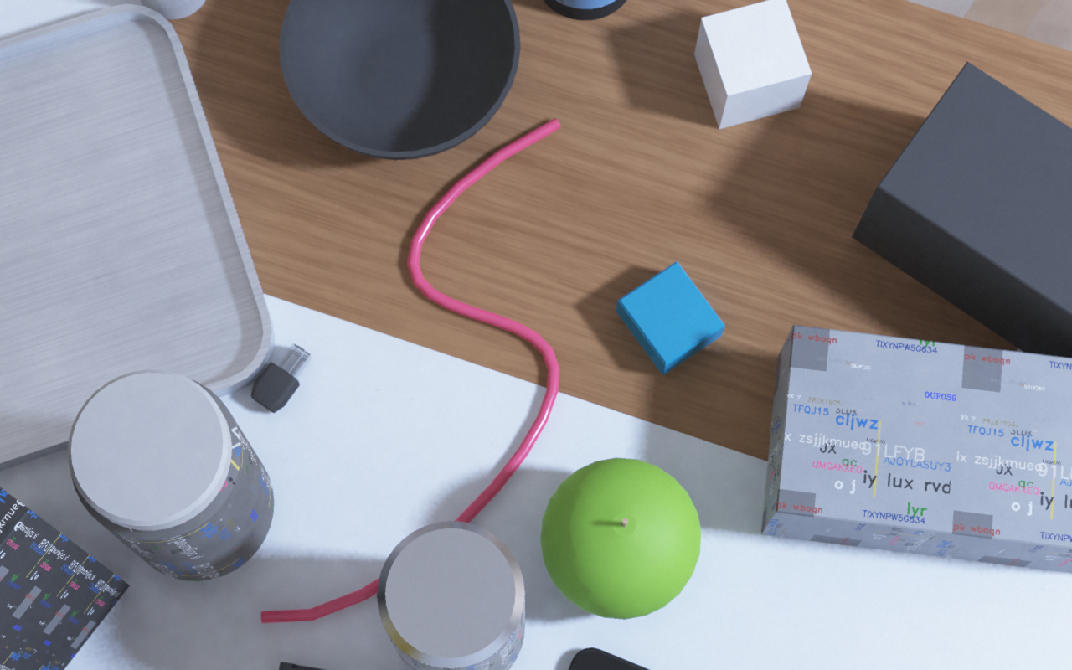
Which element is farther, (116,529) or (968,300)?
(968,300)

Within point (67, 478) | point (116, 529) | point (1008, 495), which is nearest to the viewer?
point (116, 529)

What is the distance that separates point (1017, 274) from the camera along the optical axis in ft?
3.100

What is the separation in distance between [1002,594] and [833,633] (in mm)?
89

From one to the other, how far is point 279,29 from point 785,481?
1.243 feet

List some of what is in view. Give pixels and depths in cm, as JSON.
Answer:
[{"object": "can", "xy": [453, 599], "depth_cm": 85.7}, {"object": "jar", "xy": [171, 475], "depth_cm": 84.8}]

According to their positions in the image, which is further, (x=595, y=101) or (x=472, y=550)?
(x=595, y=101)

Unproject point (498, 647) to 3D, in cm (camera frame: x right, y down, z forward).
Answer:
(-1.7, 13.9, 85.5)

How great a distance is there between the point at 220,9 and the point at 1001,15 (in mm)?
884

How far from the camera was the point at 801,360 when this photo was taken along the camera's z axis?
949mm

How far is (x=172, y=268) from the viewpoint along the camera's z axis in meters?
1.024

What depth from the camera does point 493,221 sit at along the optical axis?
103.5cm

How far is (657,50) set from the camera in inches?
41.84

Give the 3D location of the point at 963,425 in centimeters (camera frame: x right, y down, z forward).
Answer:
(20.8, 4.4, 94.1)

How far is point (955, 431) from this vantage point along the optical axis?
94.0 cm

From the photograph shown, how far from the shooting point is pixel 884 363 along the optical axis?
0.949 metres

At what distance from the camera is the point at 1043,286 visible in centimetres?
94.3

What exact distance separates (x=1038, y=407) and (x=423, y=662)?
328 millimetres
